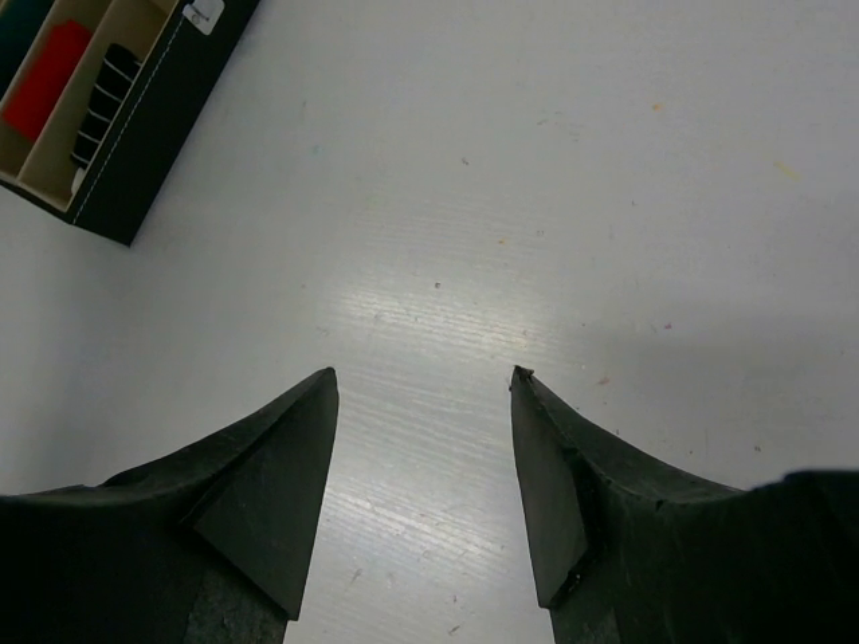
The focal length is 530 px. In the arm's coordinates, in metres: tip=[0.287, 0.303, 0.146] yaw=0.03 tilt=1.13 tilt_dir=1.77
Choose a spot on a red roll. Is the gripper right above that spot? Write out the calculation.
Red roll: at (31, 106)
Spot straight below the gripper: (517, 409)
Gap right in the image ≈ -0.329 m
Gap up in the image ≈ 0.213 m
Image right, in the arm's axes = (cos(yaw), sin(yaw)) = (cos(0.03), sin(0.03)) = (1.000, 0.030)
Image up, in the arm's axes = (-sin(yaw), cos(yaw)) = (-0.030, 1.000)
Move = gap right * image right + gap up * image up = -0.329 * (1.000, 0.030) + 0.213 * (-0.030, 1.000) = (-0.335, 0.203) m
New position = tip + move = (0.287, 0.303) + (-0.335, 0.203) = (-0.048, 0.506) m
Distance to move = sqrt((-0.335)^2 + 0.203^2) = 0.392 m
Lined up (within 0.02 m)? 0.392 >= 0.02, so no
